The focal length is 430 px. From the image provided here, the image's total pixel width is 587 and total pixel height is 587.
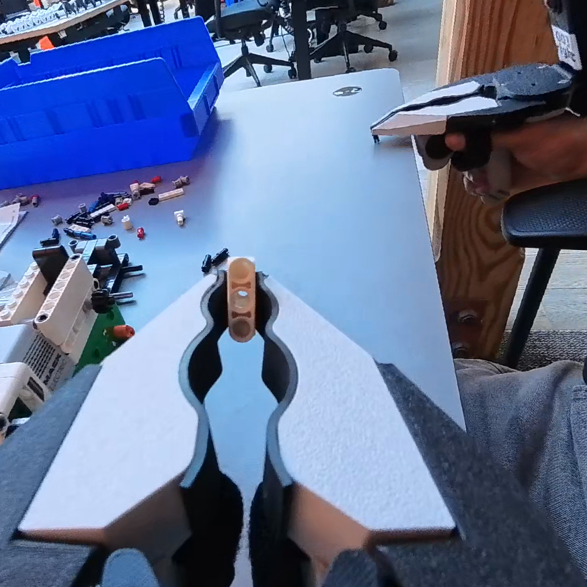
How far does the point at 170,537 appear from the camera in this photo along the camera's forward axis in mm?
65

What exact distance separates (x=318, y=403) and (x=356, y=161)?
1.196 feet

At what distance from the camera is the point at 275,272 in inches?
11.87

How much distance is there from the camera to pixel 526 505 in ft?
0.229

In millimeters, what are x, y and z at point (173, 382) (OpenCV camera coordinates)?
(-26, 19, 87)

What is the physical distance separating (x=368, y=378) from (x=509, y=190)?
428mm

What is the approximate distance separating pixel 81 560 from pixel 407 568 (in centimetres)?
4.5

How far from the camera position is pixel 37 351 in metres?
0.183

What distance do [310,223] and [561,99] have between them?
0.232m

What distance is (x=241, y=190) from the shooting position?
405 millimetres

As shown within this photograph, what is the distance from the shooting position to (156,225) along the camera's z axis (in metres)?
0.375

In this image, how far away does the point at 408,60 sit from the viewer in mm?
3217

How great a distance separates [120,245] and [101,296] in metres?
0.149

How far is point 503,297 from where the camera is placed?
1.010 m

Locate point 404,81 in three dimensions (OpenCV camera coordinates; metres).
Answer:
(0.645, -1.307, 2.929)

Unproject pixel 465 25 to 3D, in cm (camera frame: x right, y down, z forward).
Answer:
(24.5, -39.3, 71.5)

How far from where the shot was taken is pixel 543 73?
1.379 feet
